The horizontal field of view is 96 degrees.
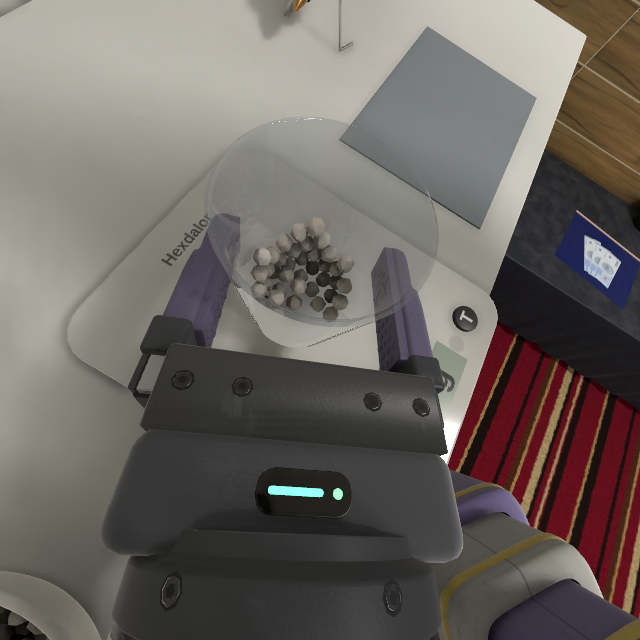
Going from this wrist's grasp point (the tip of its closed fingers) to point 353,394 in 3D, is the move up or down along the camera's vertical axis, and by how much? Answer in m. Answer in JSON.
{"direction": "down", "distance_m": 0.051}

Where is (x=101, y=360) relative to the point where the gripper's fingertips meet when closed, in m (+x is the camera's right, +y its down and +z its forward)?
(-0.107, 0.053, 0.018)

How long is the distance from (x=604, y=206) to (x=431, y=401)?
56.95 inches

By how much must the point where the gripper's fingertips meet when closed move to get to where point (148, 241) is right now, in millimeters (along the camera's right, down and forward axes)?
(-96, -13, 40)

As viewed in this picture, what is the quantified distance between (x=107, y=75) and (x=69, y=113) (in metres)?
0.044

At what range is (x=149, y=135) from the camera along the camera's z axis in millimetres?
205

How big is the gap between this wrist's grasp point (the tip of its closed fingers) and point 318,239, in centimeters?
0.8

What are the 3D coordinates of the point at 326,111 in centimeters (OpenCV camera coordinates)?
(0.6, -17.8, 24.4)

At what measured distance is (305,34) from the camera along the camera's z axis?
26.5 centimetres

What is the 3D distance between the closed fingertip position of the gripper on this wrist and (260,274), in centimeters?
2.7

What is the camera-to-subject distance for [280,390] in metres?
0.067

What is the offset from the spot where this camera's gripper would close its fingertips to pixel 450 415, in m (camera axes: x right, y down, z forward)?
(0.083, 0.090, 0.047)

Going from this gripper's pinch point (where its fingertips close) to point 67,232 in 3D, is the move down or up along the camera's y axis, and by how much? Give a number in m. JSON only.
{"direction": "up", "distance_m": 0.021}

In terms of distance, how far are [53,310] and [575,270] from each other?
123.8cm

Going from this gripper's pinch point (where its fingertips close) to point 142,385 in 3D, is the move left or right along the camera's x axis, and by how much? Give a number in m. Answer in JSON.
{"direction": "left", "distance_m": 0.039}

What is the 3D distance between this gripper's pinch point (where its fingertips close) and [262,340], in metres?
0.065

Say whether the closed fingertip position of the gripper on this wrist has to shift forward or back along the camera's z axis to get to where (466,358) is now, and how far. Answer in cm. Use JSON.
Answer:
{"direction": "forward", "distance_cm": 6.0}

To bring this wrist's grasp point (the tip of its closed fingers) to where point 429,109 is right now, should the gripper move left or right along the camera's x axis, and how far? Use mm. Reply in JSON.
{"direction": "right", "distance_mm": 106}

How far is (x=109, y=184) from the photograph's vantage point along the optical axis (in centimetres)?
18.9

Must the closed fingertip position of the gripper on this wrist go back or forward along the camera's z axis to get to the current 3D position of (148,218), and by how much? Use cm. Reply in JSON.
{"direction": "forward", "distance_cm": 6.2}
